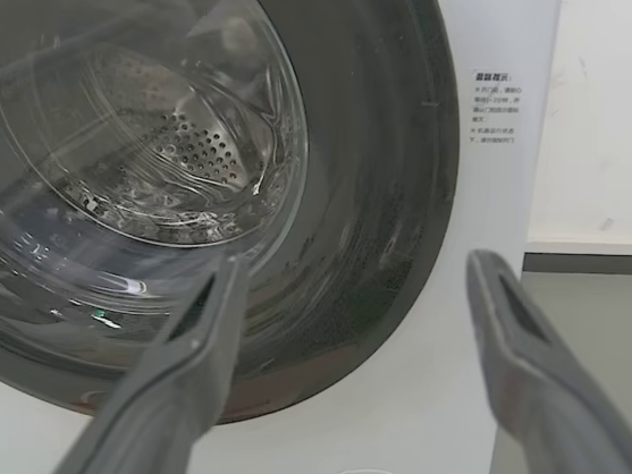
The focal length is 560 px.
- From point (x=506, y=62), how far is point (x=620, y=357)?
(a) 67.4 centimeters (b) 137.1 centimeters (c) 566.7 centimeters (d) 278.7 centimeters
- a
- Guess how far point (x=296, y=472) is from the lens.
(a) 55.5 centimeters (b) 36.2 centimeters
- a
- How far into the scene is point (x=567, y=78), counting from the camera?
(a) 88.4 centimeters (b) 140.0 centimeters
- a
- what depth is point (x=108, y=250) at
(a) 30.7 centimeters (b) 49.9 centimeters
- b
